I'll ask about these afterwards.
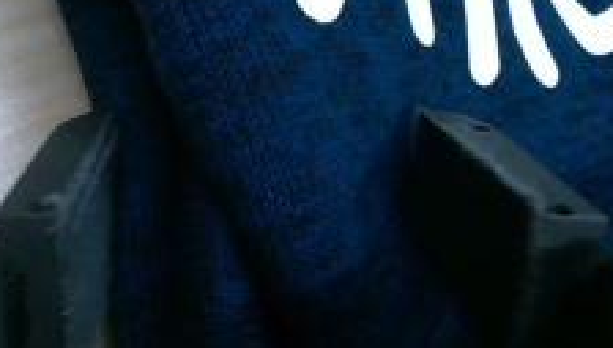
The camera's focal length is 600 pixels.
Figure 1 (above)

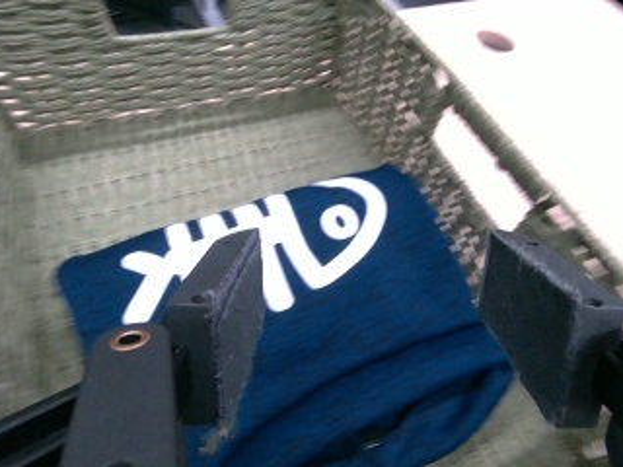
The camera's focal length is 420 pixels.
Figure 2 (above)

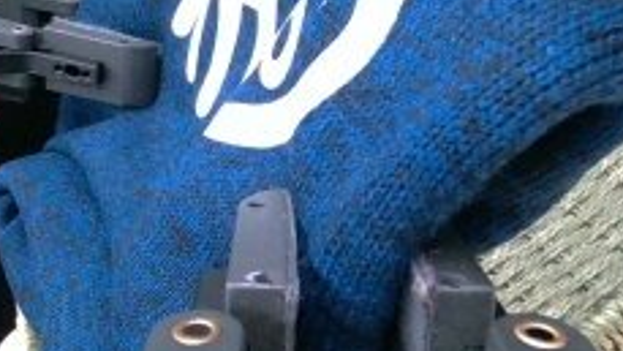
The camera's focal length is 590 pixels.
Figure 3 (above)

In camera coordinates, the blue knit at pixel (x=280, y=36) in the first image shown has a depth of 8.3 cm.
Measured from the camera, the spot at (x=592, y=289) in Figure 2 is 7.0 cm away.
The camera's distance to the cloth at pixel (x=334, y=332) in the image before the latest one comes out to 22.1 cm.
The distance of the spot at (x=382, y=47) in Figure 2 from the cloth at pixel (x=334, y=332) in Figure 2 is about 19.6 cm.
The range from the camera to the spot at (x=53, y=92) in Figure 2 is 31.4 cm.
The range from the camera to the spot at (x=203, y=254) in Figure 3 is 10.8 cm.
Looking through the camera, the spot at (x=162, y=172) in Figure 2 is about 32.3 cm away.
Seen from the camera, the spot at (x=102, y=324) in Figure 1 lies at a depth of 8.6 cm.
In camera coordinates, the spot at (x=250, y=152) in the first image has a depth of 7.9 cm.
